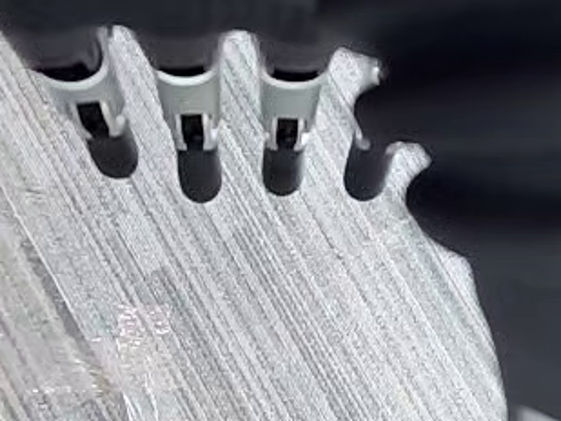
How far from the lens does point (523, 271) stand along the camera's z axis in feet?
0.224

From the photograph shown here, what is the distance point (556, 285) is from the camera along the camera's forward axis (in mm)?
67

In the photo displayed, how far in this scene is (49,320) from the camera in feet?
1.766

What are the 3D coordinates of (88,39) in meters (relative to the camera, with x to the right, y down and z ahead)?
(-0.035, -0.030, 0.100)

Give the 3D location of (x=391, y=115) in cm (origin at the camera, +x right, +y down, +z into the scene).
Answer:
(1.4, -1.2, 6.9)

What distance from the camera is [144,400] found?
0.545 meters

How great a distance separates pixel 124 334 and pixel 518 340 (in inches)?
20.85

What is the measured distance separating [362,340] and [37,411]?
1.173 ft

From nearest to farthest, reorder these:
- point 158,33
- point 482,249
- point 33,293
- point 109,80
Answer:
point 482,249 < point 158,33 < point 109,80 < point 33,293

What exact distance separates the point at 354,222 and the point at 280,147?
0.496 m

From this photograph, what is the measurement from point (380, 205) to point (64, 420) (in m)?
0.432

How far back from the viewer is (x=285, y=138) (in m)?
0.184

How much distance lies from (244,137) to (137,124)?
0.123m

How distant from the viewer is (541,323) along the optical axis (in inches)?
2.83

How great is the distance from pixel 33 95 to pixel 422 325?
514mm

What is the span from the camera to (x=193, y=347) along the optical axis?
57.2 centimetres

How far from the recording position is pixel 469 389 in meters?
0.658

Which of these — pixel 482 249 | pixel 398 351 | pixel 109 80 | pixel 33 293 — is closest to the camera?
pixel 482 249

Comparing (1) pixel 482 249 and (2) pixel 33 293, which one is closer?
(1) pixel 482 249

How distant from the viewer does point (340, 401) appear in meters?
0.603

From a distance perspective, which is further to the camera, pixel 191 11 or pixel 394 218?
pixel 394 218

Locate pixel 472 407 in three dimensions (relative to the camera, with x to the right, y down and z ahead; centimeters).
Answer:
(23.3, 24.0, 65.3)

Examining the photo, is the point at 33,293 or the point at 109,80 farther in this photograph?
the point at 33,293
